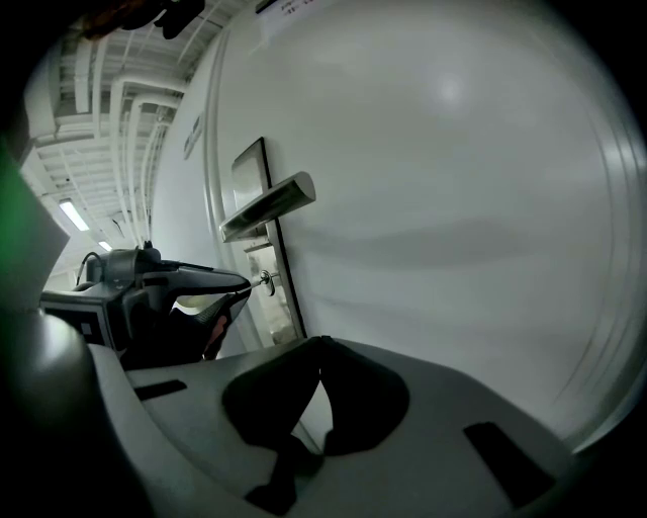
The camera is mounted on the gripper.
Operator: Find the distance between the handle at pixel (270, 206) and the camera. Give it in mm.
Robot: 107 millimeters, roughly.
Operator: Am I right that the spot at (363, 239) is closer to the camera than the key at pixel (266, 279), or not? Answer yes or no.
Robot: yes
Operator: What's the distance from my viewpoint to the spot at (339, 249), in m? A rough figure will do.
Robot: Roughly 0.16 meters from the viewpoint.
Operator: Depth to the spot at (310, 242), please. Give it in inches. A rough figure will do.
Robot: 7 inches or so.
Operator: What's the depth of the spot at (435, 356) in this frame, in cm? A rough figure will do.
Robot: Looks like 13 centimeters.
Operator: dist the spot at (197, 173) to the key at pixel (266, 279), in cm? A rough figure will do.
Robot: Estimated: 41 centimeters.
